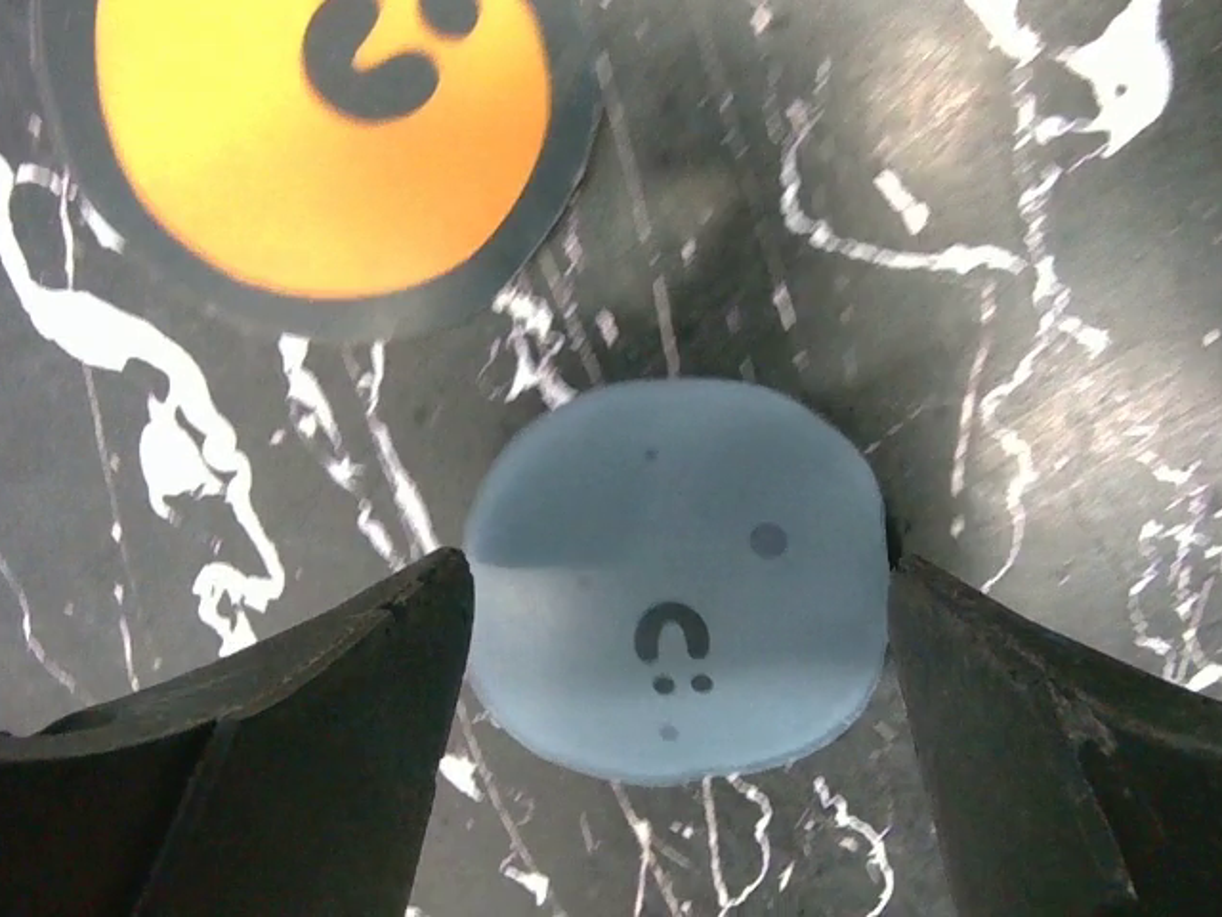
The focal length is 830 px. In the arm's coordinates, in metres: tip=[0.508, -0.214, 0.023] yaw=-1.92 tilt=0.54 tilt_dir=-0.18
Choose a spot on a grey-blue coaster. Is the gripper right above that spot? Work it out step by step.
Grey-blue coaster: at (673, 535)
Spot straight below the gripper: (676, 564)
Error right in the picture ≈ 0.000 m
Error up in the picture ≈ 0.009 m
Picture right, in the arm's axes = (cos(yaw), sin(yaw)) = (cos(-1.92), sin(-1.92)) = (-0.342, -0.940)
Picture up, in the arm's axes = (-sin(yaw), cos(yaw)) = (0.940, -0.342)
Move = error right × picture right + error up × picture up = 0.000 × (-0.342, -0.940) + 0.009 × (0.940, -0.342) = (0.008, -0.003) m
Goal = tip + move = (0.508, -0.214) + (0.008, -0.003) = (0.516, -0.217) m
Distance to move = √(0.008² + (-0.003)²) = 0.009 m
Lined up (within 0.02 m)? 0.009 < 0.02, so yes
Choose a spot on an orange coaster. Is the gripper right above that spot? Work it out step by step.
Orange coaster: at (325, 148)
Spot straight below the gripper: (676, 564)
Error right in the picture ≈ -0.058 m
Error up in the picture ≈ 0.071 m
Picture right, in the arm's axes = (cos(yaw), sin(yaw)) = (cos(-1.92), sin(-1.92)) = (-0.342, -0.940)
Picture up, in the arm's axes = (-sin(yaw), cos(yaw)) = (0.940, -0.342)
Move = error right × picture right + error up × picture up = -0.058 × (-0.342, -0.940) + 0.071 × (0.940, -0.342) = (0.087, 0.030) m
Goal = tip + move = (0.508, -0.214) + (0.087, 0.030) = (0.595, -0.184) m
Distance to move = √(0.087² + 0.030²) = 0.092 m
Lined up (within 0.02 m)? 0.092 ≥ 0.02, so no
